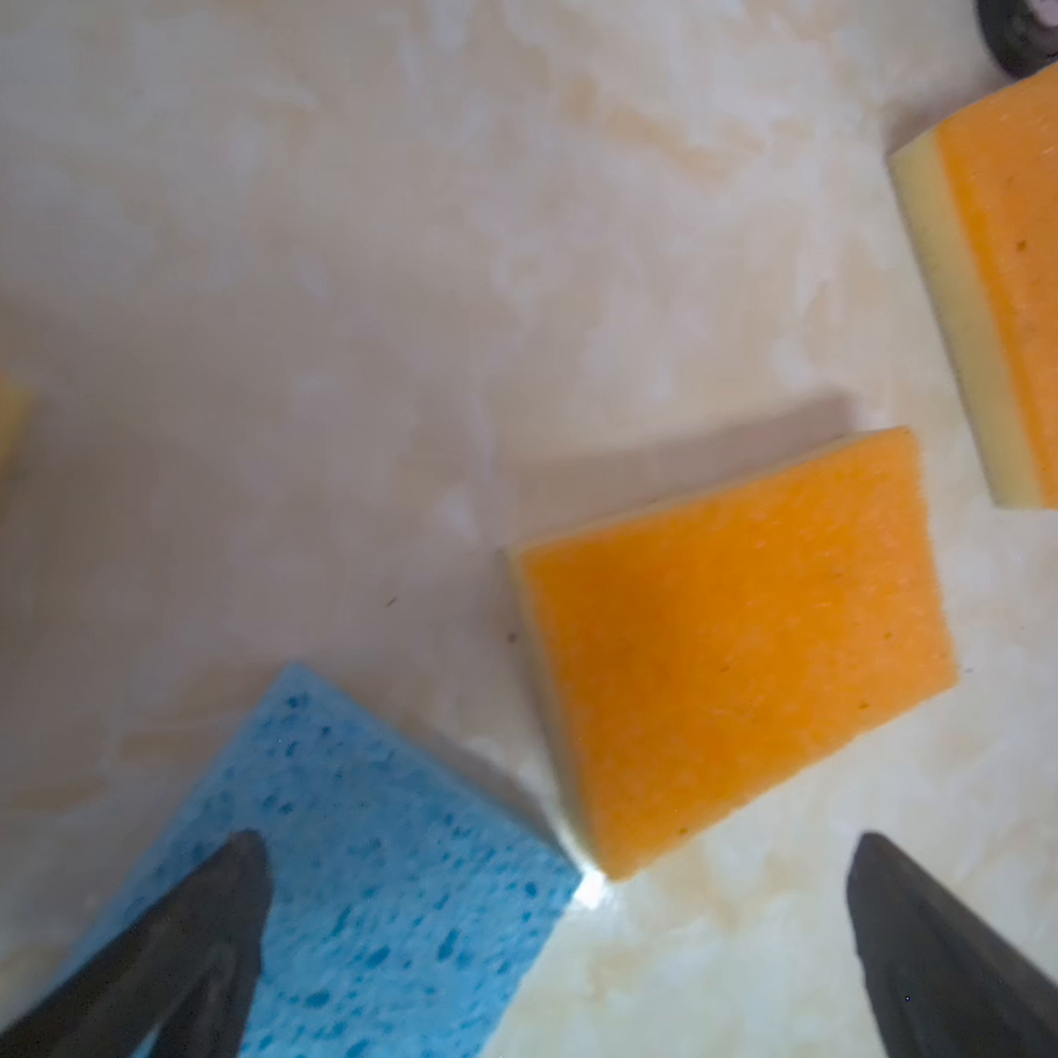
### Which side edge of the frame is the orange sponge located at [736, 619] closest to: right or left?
right

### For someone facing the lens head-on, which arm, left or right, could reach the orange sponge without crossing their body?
left

